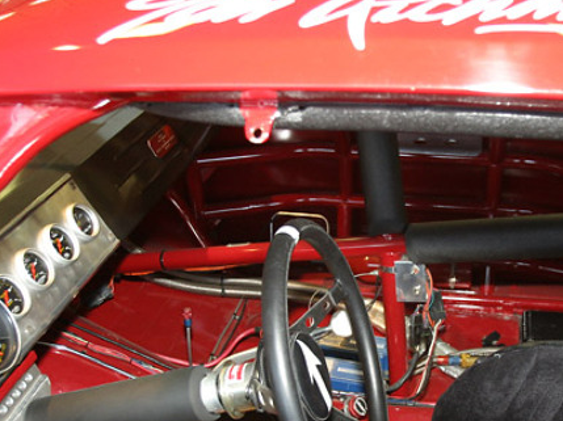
[request] What width must the gripper clear to close on the blue component, in cm? Number only.
[reply] 11.8
[request] Range to the blue component, in cm? Number only.
[reply] 162.7
[request] Which of the tim richmond signature decal or the black steering wheel is the shorter distance from the camera?
[reply] tim richmond signature decal
[request] Next, the distance between the blue component at (352, 367) and the tim richmond signature decal at (466, 4). (in cm) Number only.
[reply] 88.6
